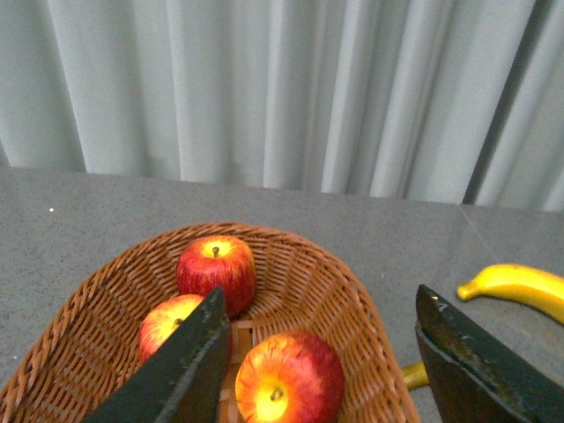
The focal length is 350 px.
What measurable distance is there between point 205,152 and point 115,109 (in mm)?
156

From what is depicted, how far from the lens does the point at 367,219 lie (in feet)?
1.761

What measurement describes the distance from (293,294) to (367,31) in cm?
36.8

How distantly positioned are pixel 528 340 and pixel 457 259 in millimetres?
133

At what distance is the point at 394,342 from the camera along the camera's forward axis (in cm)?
33.2

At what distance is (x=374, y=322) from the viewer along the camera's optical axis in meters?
0.265

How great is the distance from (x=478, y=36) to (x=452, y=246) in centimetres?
29.2

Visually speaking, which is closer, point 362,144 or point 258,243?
point 258,243

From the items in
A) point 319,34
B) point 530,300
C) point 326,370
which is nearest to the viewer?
point 326,370

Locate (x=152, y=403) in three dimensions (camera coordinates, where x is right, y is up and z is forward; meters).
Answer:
(-0.022, -0.032, 0.059)

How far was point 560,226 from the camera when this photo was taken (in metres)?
0.556

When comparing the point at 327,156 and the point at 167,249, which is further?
the point at 327,156

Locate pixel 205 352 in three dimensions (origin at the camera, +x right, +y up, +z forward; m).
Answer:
(-0.017, -0.031, 0.079)

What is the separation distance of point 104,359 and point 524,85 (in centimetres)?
61.9

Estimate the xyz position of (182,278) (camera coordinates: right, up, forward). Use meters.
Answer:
(-0.082, -0.051, 0.293)

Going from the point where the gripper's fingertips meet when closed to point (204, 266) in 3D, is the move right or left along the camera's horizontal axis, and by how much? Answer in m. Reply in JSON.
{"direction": "left", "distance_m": 0.072}

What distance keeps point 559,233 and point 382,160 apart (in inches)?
11.52

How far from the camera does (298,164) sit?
23.63 inches

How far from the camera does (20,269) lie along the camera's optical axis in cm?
39.1

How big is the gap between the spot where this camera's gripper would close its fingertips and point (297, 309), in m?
0.246

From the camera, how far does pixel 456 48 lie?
0.499 m

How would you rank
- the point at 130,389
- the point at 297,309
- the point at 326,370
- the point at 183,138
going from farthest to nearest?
the point at 183,138 > the point at 297,309 > the point at 326,370 > the point at 130,389

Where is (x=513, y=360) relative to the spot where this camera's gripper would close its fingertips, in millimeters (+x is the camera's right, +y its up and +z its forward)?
(37, -7, -33)

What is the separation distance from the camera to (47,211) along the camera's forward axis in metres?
0.501

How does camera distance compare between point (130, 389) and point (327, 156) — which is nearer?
point (130, 389)

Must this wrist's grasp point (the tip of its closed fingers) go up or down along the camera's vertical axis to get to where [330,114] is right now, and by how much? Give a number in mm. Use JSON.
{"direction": "up", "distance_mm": 180}

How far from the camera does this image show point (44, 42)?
0.542 meters
